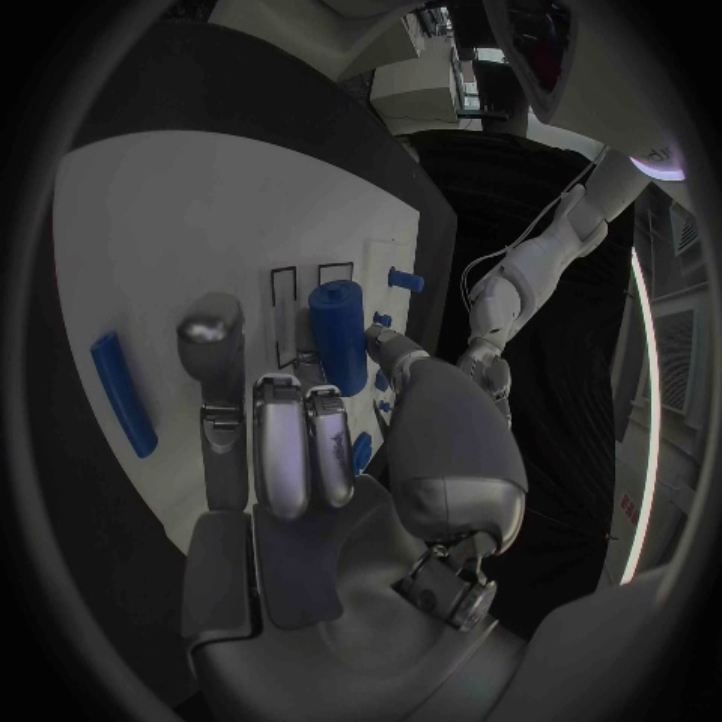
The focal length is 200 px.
How much further from the lens than pixel 247,202 is pixel 501,163? A rough figure will do. -> It's 74 centimeters farther away.
Say the depth of pixel 298,163. A rough figure will do. -> It's about 11 centimeters away.
What's the range from the camera to pixel 313,161? A rough figure will do. -> Maybe 12 centimeters.
Say the depth of pixel 280,360. A rough figure will do. -> 14 centimeters or so.
Tell me the depth offset from pixel 193,274 to pixel 444,239. A rough figure will do. -> Something like 39 centimeters.
